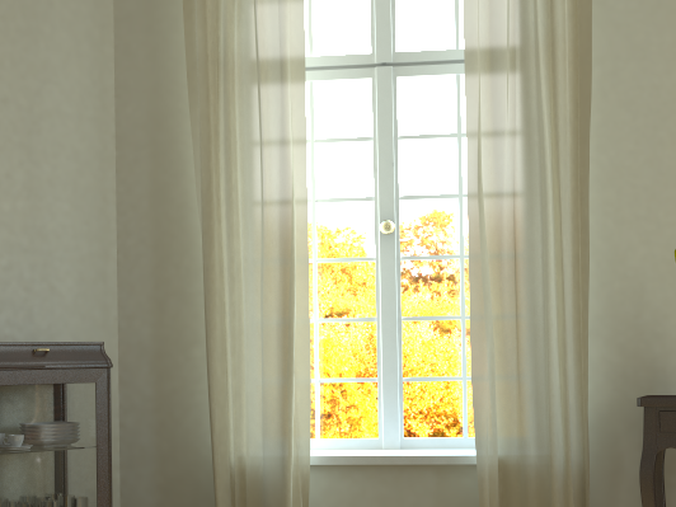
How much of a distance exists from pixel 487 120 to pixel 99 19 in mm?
1835

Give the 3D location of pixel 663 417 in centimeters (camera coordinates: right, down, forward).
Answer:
(131, 66, 463)

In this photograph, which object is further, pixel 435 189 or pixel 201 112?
pixel 435 189

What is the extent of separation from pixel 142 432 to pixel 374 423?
3.63ft

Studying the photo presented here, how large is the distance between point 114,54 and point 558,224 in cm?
217

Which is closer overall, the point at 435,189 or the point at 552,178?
the point at 552,178

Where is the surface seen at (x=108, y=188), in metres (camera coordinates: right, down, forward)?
(-1.06, -0.30, 5.19)

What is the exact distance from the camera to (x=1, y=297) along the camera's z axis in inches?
188

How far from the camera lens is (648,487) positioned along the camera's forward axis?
460 cm

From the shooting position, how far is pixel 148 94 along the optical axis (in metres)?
5.25

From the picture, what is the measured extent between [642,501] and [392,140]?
2013mm

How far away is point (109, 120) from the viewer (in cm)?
523

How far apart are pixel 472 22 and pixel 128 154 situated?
1650 millimetres

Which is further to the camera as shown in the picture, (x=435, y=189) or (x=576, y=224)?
(x=435, y=189)

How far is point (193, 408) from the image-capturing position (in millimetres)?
5111

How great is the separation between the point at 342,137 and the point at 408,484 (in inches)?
66.4

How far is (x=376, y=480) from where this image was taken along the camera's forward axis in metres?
5.05

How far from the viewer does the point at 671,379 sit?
16.5ft

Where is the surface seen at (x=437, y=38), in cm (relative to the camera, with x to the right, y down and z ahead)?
(47, -102, 554)

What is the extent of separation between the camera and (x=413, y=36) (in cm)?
554

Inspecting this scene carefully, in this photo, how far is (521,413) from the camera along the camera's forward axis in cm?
489
